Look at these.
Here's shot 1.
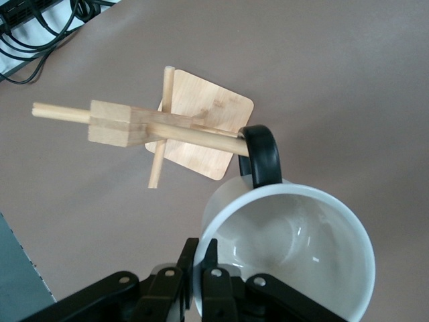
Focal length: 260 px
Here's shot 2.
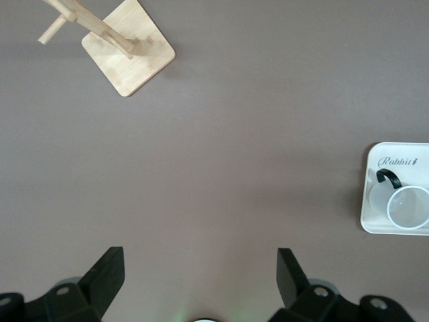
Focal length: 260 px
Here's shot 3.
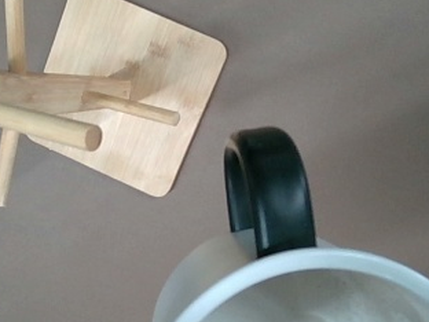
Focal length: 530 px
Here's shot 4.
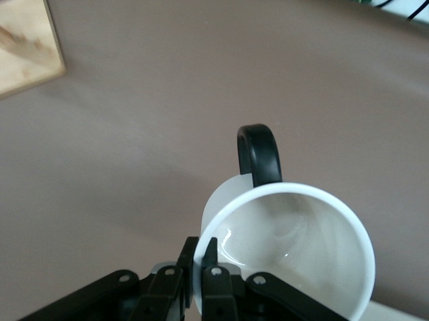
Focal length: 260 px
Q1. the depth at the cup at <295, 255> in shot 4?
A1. Around 18.6 cm.

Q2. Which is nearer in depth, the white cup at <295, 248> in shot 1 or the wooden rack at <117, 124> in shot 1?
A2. The wooden rack sits closer.

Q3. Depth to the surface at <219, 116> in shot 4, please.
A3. Close to 42.4 cm.

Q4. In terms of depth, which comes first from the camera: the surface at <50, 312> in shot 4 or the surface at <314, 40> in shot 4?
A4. It looks like the surface at <50, 312> in shot 4 is nearer.

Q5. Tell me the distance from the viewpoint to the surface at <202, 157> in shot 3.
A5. 52.9 cm or so.

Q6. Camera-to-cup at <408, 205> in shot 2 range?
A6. Roughly 59.4 cm from the viewpoint.

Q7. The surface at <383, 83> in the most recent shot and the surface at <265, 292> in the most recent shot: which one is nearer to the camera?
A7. The surface at <265, 292> in the most recent shot is closer to the camera.

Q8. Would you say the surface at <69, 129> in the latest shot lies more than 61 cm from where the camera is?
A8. Nope

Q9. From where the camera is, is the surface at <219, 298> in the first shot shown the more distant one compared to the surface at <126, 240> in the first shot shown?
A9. Nope

